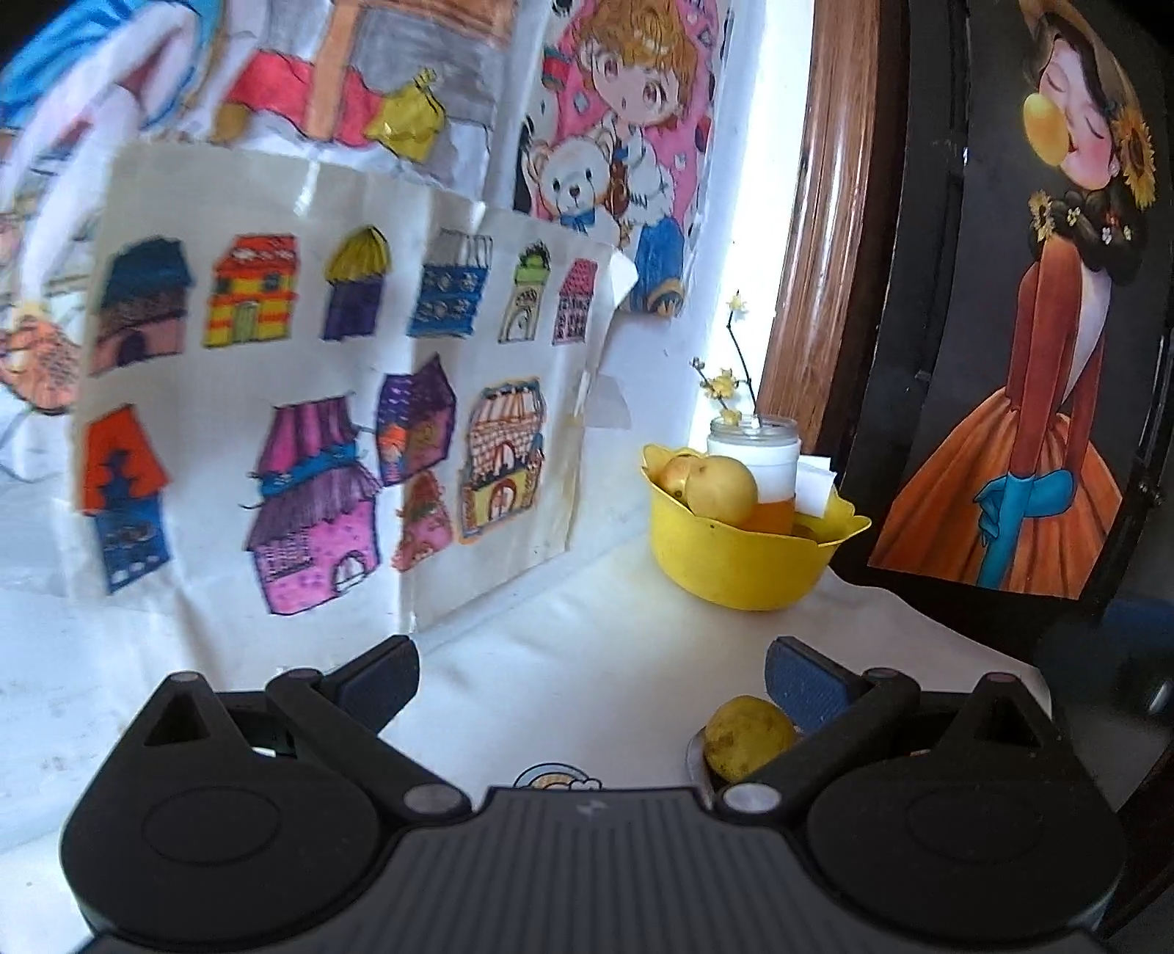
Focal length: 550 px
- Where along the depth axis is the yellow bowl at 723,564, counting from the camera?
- 42.7 centimeters
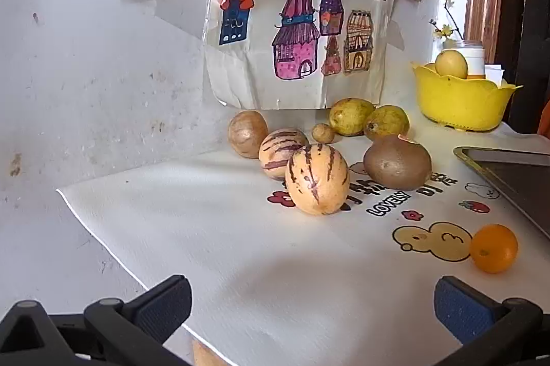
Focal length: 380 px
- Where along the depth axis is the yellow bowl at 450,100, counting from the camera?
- 61.0 centimeters
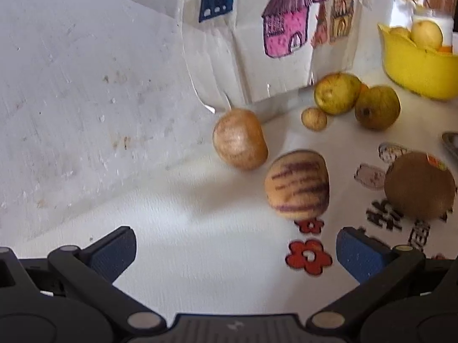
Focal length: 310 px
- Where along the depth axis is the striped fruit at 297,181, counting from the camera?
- 19.6 centimeters
